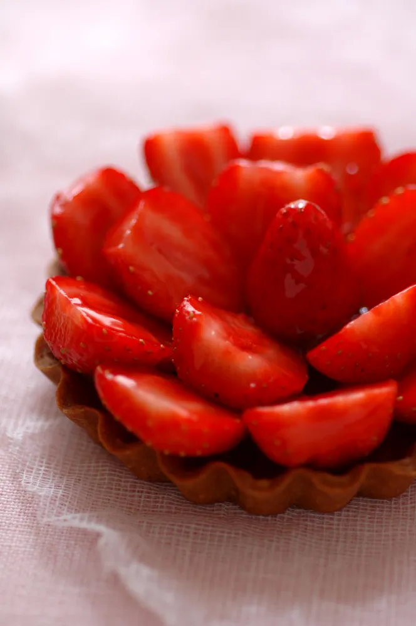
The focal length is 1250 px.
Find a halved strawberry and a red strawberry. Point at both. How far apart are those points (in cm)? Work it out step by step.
Halved strawberry: at (324, 425), depth ≈ 24.4 cm
Red strawberry: at (166, 412), depth ≈ 24.3 cm
Gap across the image ≈ 3.1 cm
Depth gap = 24.4 − 24.3 = 0.1 cm
Total distance = √(gap across the image² + depth gap²) = √(3.1² + 0.1²) = 3.1 cm
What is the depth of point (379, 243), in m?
0.283
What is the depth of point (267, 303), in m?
0.274
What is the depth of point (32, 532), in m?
0.267
